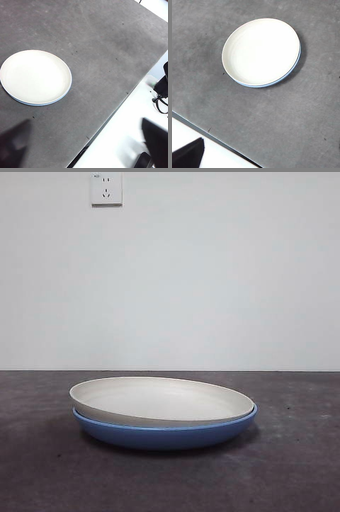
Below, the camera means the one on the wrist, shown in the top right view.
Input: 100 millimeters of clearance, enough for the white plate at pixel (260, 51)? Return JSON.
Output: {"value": false}
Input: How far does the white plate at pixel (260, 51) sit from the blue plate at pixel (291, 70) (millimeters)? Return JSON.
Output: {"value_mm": 113}
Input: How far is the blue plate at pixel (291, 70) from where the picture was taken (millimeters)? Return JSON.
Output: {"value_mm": 443}
